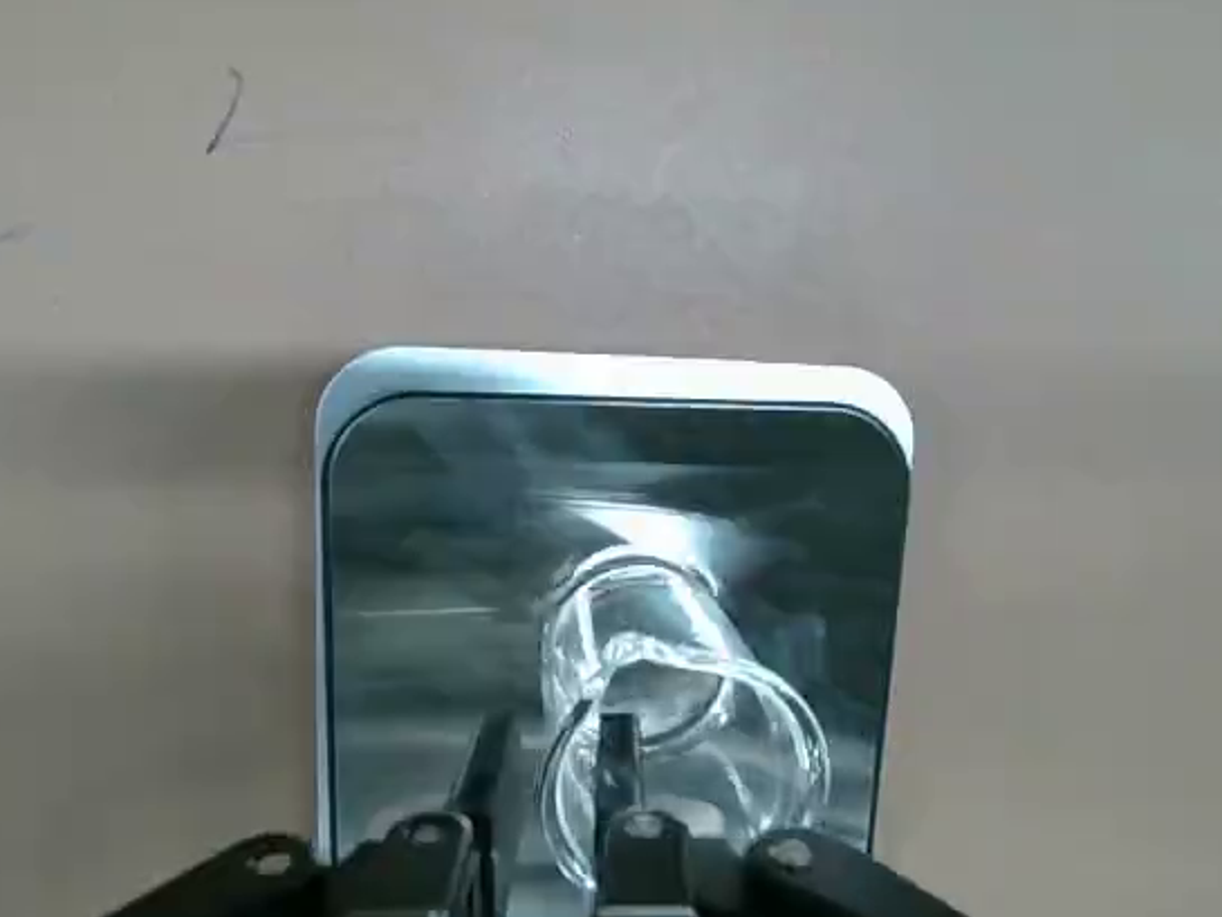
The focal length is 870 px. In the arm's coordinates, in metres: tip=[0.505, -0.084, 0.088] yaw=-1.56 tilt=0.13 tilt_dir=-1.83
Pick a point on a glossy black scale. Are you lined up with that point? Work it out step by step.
Glossy black scale: pixel (431, 534)
Spot straight below the gripper: (550, 649)
Offset right in the image ≈ -0.027 m
Offset up in the image ≈ 0.027 m
Image right, in the arm's axes = (cos(yaw), sin(yaw)) = (cos(-1.56), sin(-1.56)) = (0.011, -1.000)
Image up, in the arm's axes = (-sin(yaw), cos(yaw)) = (1.000, 0.011)
Move = offset right × image right + offset up × image up = -0.027 × (0.011, -1.000) + 0.027 × (1.000, 0.011) = (0.027, 0.027) m
Goal = tip + move = (0.505, -0.084) + (0.027, 0.027) = (0.532, -0.057) m
Distance to move = √(0.027² + 0.027²) = 0.038 m
Lined up (within 0.02 m)? 0.038 ≥ 0.02, so no
